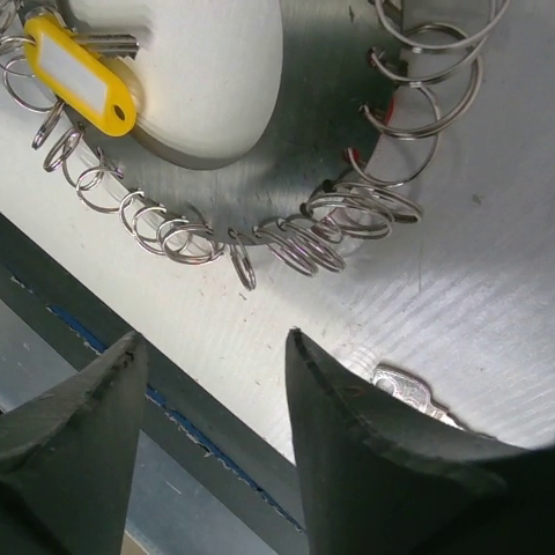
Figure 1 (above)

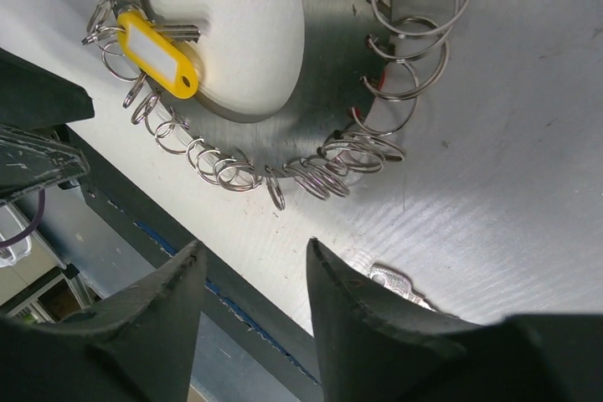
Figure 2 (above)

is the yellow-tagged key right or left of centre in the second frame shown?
Left.
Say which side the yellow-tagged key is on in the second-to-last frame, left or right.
Left.
